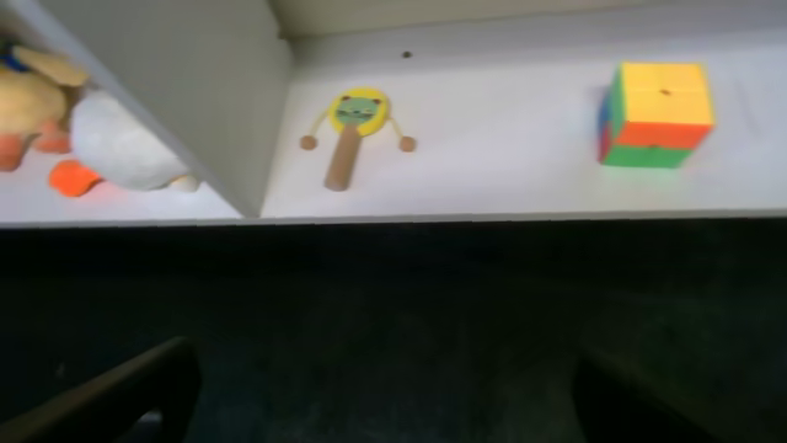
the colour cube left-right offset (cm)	16.2 to the right
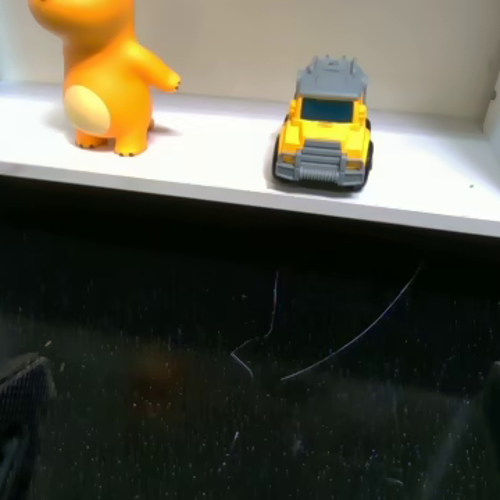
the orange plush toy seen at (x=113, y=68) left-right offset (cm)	10.4 to the left
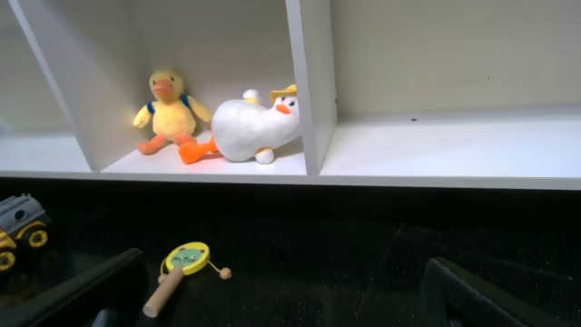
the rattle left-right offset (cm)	12.2 to the left
